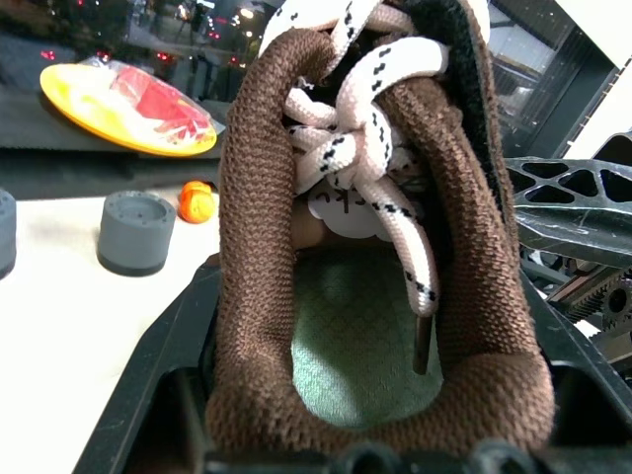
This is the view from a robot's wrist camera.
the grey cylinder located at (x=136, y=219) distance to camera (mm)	336
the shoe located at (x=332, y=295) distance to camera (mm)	93
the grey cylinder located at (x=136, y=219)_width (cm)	5.9
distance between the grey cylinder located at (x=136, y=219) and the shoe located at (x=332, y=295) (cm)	29.2
